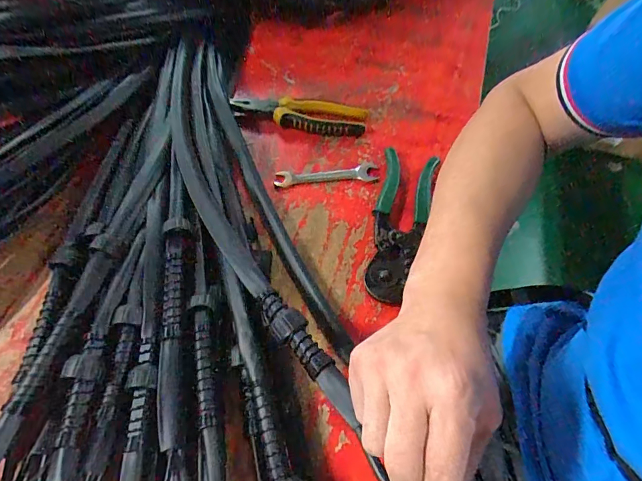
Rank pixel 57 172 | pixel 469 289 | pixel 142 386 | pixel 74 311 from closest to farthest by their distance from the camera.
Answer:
pixel 469 289 < pixel 142 386 < pixel 74 311 < pixel 57 172

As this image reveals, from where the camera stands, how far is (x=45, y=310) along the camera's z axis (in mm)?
386

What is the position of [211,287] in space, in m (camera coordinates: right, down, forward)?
(-0.105, 0.045, 0.376)

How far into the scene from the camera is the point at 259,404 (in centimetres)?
32.3

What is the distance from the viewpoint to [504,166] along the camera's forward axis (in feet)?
1.127

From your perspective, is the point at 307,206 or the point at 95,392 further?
the point at 307,206

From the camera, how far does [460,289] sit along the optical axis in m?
0.288

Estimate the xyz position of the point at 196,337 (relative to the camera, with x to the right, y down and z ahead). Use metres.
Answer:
(-0.111, 0.086, 0.349)

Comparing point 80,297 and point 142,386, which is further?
point 80,297

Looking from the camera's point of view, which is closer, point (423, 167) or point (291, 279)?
point (291, 279)

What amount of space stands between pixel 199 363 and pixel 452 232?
242 millimetres

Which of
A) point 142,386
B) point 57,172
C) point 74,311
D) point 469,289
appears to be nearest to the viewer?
point 469,289

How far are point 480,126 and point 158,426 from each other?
1.267ft

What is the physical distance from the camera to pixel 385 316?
0.410 m

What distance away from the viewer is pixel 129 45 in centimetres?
60.6

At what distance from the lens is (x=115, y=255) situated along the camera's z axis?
1.287 ft

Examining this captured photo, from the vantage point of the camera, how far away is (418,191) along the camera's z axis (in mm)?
496

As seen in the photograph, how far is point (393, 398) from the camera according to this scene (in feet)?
0.756

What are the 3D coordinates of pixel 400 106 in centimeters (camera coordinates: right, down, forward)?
(12.3, -20.7, 60.5)

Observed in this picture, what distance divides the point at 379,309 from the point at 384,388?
177 mm

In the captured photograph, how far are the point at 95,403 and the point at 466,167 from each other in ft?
1.223

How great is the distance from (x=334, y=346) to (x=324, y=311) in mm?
38

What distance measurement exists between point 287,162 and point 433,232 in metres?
0.256
